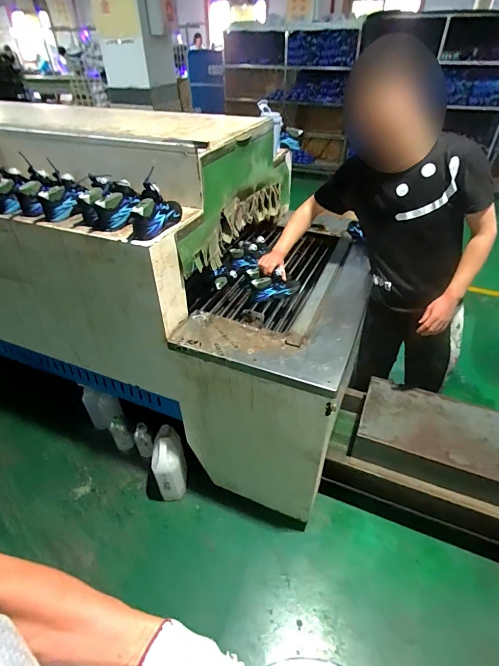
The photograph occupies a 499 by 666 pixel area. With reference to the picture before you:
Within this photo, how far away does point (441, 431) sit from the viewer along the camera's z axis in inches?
52.29

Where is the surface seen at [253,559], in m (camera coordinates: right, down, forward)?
(0.016, 0.870, 1.414)

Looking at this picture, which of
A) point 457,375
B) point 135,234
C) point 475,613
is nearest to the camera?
point 135,234

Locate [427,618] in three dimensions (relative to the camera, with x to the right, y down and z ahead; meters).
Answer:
(0.635, 1.017, 1.309)

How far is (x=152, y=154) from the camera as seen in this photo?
104.2 centimetres

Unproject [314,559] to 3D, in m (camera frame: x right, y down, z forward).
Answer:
(0.252, 0.870, 1.413)

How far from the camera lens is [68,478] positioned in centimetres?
168.7

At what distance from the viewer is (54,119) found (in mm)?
1671

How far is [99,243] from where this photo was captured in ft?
3.124

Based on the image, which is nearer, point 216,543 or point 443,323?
point 443,323

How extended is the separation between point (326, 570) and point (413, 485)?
46.3cm

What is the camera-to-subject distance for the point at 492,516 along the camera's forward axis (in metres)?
1.261

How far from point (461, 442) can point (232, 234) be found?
1087 mm

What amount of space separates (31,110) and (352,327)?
1.716m

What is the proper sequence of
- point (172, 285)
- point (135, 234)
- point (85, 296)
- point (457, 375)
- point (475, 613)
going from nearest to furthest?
point (135, 234) → point (172, 285) → point (85, 296) → point (475, 613) → point (457, 375)

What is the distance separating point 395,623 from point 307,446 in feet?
2.570

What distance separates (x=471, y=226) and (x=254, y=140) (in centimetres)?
77.1

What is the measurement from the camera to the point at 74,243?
3.221 feet

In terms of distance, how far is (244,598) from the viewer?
134.0cm

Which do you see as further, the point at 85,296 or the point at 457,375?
the point at 457,375

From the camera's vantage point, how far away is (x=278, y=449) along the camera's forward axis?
3.951ft

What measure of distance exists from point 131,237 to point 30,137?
1.948 ft
